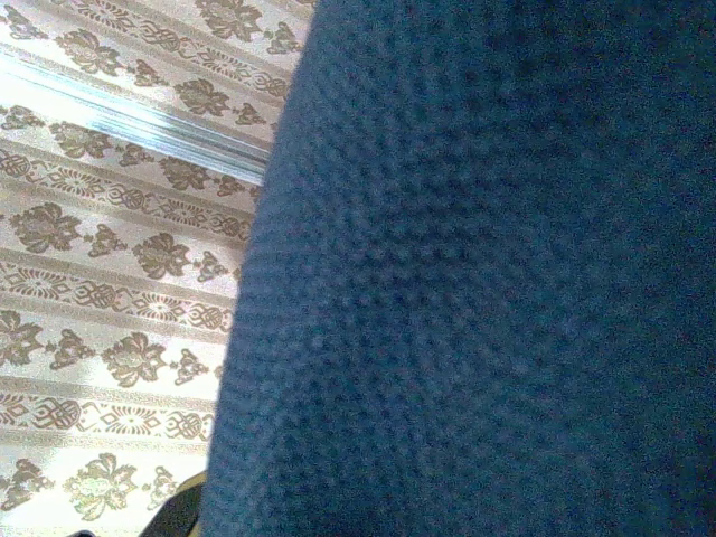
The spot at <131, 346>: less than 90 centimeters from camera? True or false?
True.
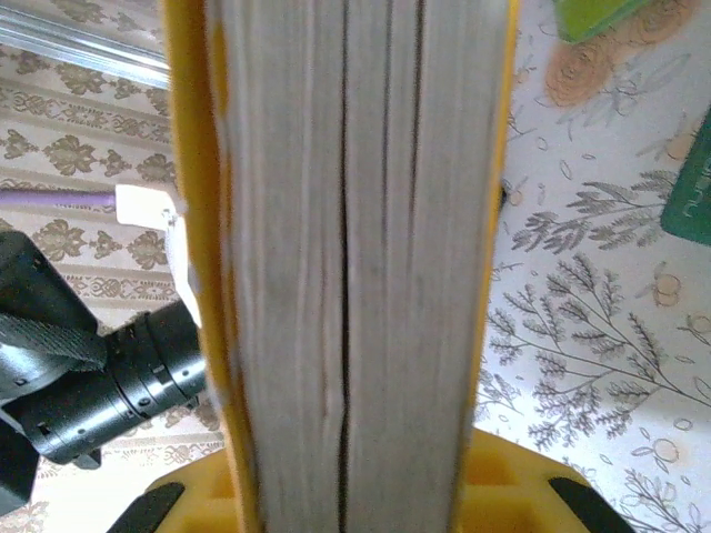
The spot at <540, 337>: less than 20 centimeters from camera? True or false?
False.
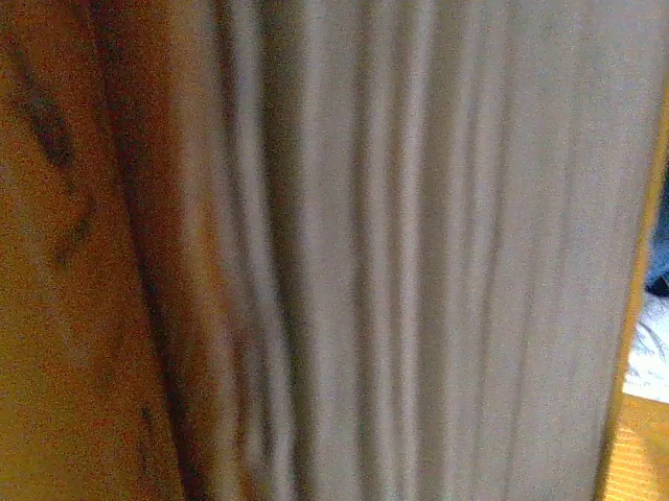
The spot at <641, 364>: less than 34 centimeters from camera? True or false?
True.
